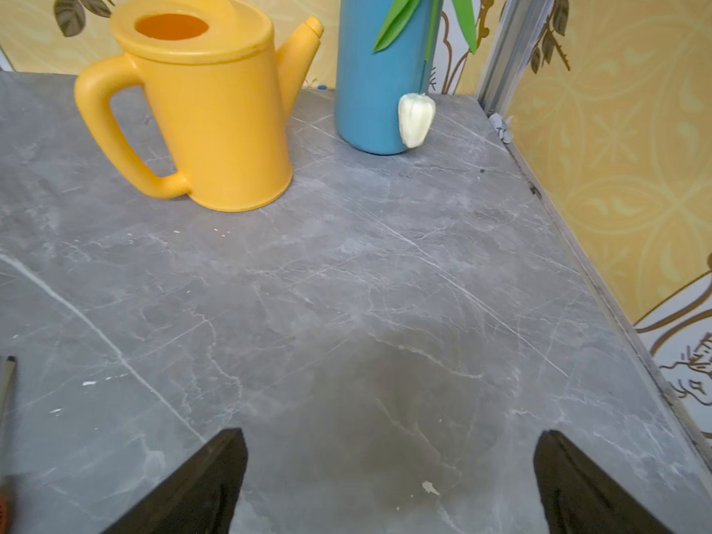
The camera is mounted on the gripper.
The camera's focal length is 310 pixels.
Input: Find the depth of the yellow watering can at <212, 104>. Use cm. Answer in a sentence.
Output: The yellow watering can at <212, 104> lies at roughly 21.4 centimeters from the camera.
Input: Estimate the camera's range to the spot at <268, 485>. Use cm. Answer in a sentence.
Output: Relative to the camera, the spot at <268, 485> sits at a depth of 17.4 centimeters.
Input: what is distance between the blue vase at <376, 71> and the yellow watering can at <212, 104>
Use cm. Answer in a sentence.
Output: The estimated distance from the yellow watering can at <212, 104> to the blue vase at <376, 71> is 14.3 centimeters.
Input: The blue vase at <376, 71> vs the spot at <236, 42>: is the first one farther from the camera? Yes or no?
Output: yes
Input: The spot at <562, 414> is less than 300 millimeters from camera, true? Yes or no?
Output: yes
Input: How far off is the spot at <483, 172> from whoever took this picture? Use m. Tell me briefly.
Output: The spot at <483, 172> sits 0.345 meters from the camera.
